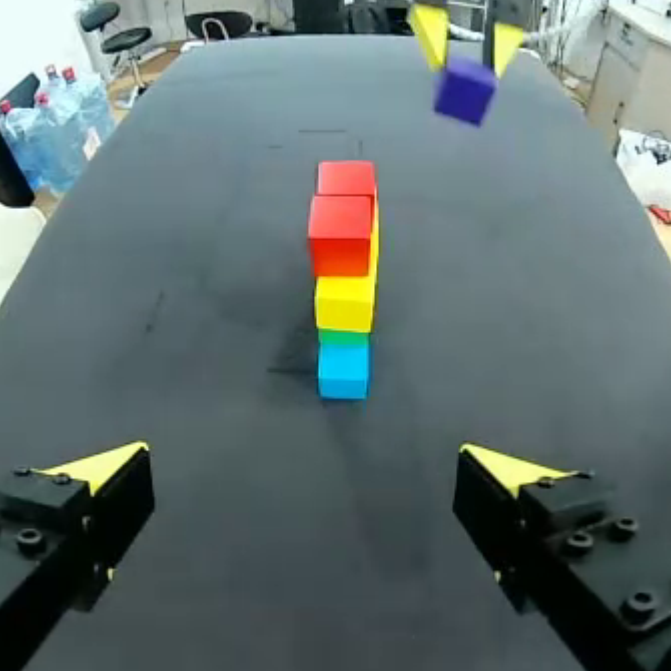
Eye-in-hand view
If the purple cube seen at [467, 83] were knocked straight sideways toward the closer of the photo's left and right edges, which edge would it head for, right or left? right
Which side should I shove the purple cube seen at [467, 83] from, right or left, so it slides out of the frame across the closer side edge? left
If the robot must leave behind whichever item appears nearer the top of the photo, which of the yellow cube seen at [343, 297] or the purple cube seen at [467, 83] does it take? the yellow cube
